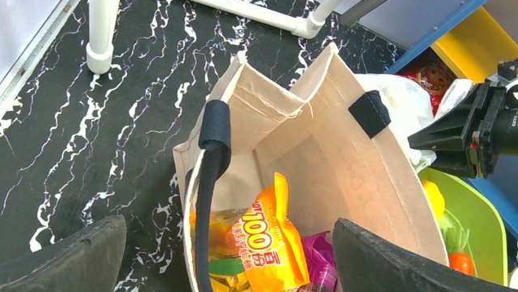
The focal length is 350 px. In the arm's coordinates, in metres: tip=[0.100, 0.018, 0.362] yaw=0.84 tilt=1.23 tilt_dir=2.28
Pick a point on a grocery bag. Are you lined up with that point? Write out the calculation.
Grocery bag: at (307, 132)
Spot straight below the gripper: (141, 278)
Offset right in the picture ~ 0.165 m
Offset up in the picture ~ 0.162 m
Picture right, in the arm's axes = (cos(yaw), sin(yaw)) = (cos(0.84), sin(0.84)) = (0.667, 0.745)
Picture up, in the arm's axes = (-sin(yaw), cos(yaw)) = (-0.745, 0.667)
Move = offset right * picture right + offset up * picture up = 0.165 * (0.667, 0.745) + 0.162 * (-0.745, 0.667) = (-0.011, 0.231) m
Target = tip + move = (0.100, 0.018) + (-0.011, 0.231) = (0.089, 0.249) m
Distance to move = sqrt((-0.011)**2 + 0.231**2) = 0.231 m
Lined up (within 0.02 m)? 0.231 >= 0.02, so no
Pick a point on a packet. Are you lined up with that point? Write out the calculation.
Packet: at (257, 263)
Spot straight below the gripper: (141, 278)
Offset right in the picture ~ 0.102 m
Offset up in the picture ~ 0.009 m
Picture right, in the arm's axes = (cos(yaw), sin(yaw)) = (cos(0.84), sin(0.84)) = (0.667, 0.745)
Picture up, in the arm's axes = (-sin(yaw), cos(yaw)) = (-0.745, 0.667)
Move = offset right * picture right + offset up * picture up = 0.102 * (0.667, 0.745) + 0.009 * (-0.745, 0.667) = (0.061, 0.082) m
Target = tip + move = (0.100, 0.018) + (0.061, 0.082) = (0.161, 0.100) m
Distance to move = sqrt(0.061**2 + 0.082**2) = 0.102 m
Lined up (within 0.02 m)? 0.102 >= 0.02, so no
